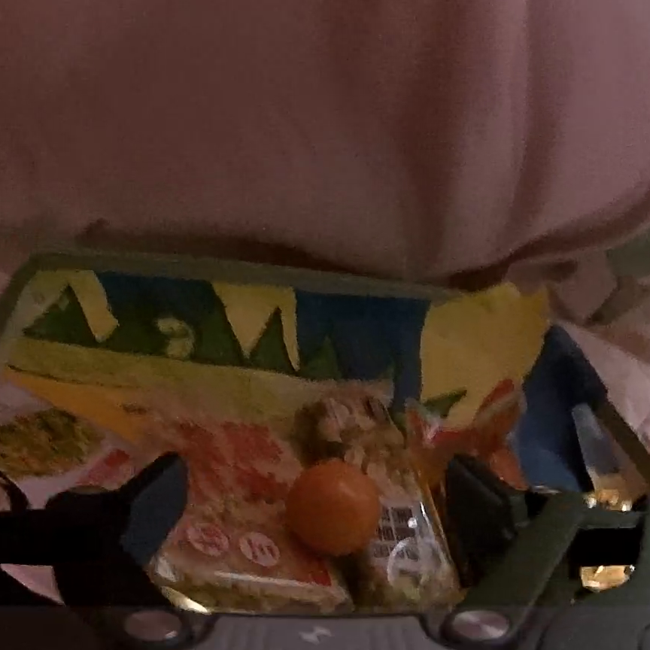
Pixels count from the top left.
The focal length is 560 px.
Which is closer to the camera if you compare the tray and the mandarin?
mandarin
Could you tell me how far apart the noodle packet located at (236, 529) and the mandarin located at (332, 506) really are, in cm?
3.4
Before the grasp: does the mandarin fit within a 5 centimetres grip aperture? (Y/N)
Y
